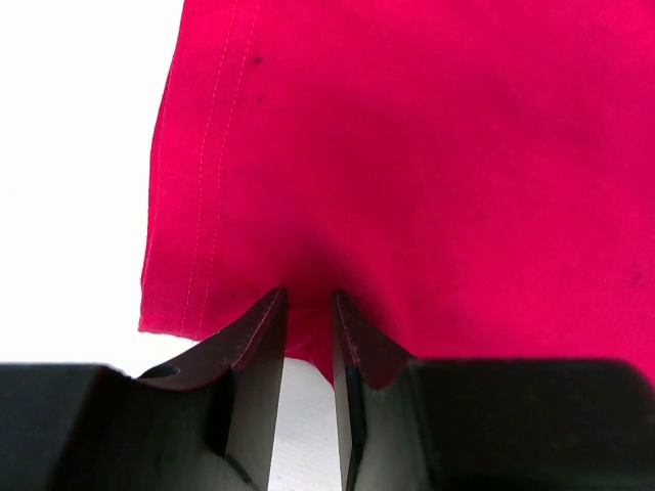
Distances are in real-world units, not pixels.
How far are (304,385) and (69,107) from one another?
0.135 meters

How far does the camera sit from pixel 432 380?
0.036 metres

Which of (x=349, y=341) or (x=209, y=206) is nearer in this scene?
(x=349, y=341)

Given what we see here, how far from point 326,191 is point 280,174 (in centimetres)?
1.7

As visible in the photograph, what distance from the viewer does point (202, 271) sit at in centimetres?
15.0

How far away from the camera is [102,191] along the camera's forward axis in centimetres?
14.1

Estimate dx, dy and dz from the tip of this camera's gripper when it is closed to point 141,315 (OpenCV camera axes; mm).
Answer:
(-66, 8, 6)

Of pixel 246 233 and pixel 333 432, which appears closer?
pixel 246 233

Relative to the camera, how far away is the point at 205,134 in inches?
5.31

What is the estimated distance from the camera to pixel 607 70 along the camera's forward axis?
12.9cm

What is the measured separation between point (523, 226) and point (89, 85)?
157 millimetres

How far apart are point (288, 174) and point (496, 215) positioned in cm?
7.7

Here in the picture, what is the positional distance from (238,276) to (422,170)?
7.7 cm

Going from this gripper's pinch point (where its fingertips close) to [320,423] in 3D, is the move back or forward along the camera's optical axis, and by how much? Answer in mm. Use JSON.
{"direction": "forward", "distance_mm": 26}

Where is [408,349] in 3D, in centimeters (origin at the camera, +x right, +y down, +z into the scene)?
(3.5, 3.9, 16.2)

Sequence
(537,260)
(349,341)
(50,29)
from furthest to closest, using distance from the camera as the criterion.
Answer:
(537,260) → (50,29) → (349,341)

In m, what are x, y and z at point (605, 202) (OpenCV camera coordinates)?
(0.102, -0.018, 0.143)

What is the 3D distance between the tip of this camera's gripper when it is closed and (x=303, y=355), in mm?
28

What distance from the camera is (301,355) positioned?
6.36 inches

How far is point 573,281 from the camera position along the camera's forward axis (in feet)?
0.500

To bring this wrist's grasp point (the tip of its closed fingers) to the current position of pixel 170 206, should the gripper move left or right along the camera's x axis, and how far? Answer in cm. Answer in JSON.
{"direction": "left", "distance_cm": 4.9}

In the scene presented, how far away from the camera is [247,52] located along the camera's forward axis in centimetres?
12.7

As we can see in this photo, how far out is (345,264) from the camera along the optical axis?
0.489 ft

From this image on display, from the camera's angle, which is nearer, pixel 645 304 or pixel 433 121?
pixel 433 121

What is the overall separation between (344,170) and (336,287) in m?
0.044

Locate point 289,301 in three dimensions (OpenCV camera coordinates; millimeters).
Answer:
(-13, 19, 155)

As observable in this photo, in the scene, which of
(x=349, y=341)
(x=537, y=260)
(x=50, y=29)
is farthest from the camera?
(x=537, y=260)
